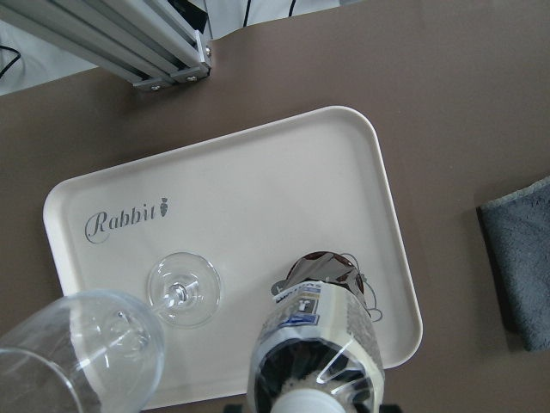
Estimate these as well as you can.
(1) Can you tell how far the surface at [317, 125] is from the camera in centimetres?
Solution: Around 33.6 cm.
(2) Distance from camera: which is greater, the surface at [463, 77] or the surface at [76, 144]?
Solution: The surface at [76, 144].
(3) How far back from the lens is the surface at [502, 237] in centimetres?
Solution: Around 30.9 cm.
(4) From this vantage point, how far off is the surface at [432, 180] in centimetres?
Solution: Around 32.7 cm.
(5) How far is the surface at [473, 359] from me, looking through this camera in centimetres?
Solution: Around 33.1 cm.
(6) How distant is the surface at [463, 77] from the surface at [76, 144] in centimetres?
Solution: Around 34.2 cm.
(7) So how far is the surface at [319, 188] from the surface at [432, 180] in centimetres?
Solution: Around 9.3 cm.
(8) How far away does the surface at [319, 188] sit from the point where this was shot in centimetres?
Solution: Around 33.9 cm.
